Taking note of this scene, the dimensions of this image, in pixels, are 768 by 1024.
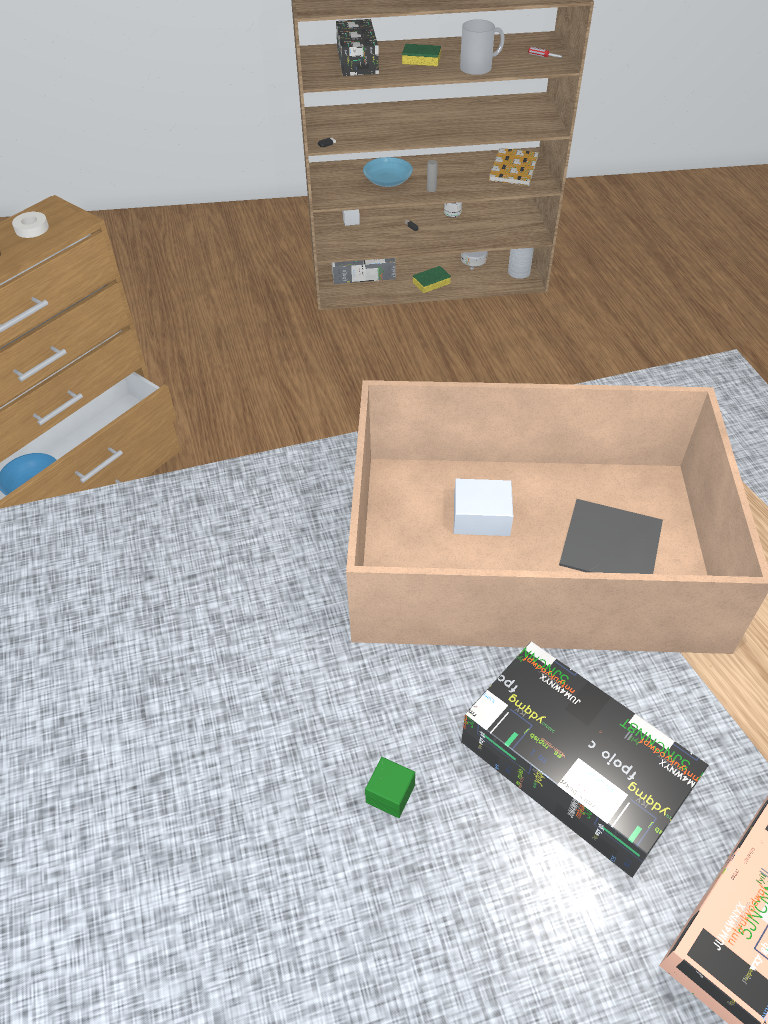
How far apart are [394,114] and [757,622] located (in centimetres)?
198.2

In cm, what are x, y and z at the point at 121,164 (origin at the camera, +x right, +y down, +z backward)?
(-88.8, -117.5, -291.1)

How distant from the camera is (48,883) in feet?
2.366

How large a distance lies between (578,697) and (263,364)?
1.890 metres

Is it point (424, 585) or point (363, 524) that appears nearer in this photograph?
point (424, 585)

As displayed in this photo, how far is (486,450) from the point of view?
3.313 feet

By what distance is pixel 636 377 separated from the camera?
112.4 cm

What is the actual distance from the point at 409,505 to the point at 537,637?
0.733ft

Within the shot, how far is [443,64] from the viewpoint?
7.298 feet

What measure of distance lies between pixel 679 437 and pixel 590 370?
152.4 cm

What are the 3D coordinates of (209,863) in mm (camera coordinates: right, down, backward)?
(-148, 298, -730)

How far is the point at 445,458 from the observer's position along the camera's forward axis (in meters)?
1.023

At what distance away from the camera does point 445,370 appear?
245.6 cm

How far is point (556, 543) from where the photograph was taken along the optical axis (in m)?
0.944

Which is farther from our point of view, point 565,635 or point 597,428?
point 597,428

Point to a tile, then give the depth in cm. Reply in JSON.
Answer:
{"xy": [610, 540], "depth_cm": 94.1}

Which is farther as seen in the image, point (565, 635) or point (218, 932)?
point (565, 635)

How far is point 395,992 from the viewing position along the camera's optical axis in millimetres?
666
